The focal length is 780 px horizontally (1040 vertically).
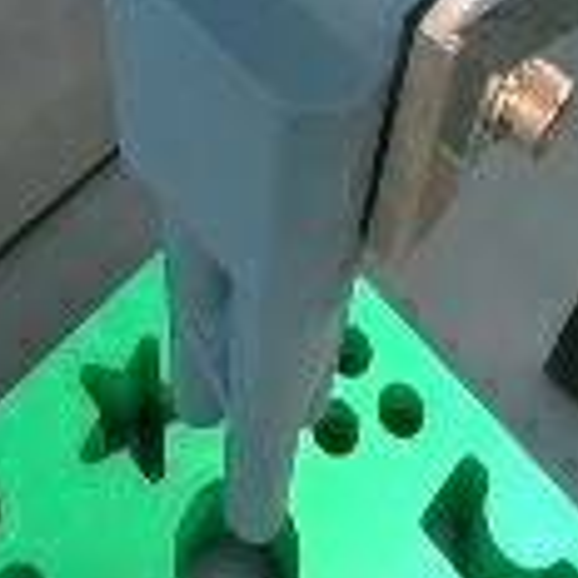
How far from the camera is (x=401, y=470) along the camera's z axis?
35.1cm

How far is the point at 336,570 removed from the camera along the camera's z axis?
32.9 cm

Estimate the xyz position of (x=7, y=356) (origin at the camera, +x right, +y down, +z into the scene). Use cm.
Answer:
(-15.1, 2.7, 40.9)

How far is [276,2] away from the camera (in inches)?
5.15

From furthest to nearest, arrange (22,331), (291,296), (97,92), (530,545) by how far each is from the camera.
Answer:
(97,92), (22,331), (530,545), (291,296)

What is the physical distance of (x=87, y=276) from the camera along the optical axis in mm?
437

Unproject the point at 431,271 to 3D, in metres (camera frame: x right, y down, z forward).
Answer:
(0.081, -0.008, 0.462)

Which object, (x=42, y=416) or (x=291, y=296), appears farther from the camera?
(x=42, y=416)

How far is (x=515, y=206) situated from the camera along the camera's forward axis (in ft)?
1.603

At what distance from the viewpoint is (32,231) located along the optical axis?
17.56 inches

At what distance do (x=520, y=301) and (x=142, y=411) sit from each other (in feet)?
0.716

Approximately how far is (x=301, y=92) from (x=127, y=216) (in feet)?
1.133

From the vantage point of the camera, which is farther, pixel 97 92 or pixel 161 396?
pixel 97 92

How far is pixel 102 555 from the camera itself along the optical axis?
1.051 feet

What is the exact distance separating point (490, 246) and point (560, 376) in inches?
2.82

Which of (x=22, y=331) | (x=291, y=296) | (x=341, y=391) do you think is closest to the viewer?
(x=291, y=296)

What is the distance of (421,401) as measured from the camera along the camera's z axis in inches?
14.54

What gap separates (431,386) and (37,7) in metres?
0.258

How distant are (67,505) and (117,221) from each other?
0.529 feet

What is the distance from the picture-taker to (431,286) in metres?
0.457

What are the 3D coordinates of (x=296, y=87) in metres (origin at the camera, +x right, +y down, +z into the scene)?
(0.001, -0.025, 0.127)

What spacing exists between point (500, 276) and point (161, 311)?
204mm
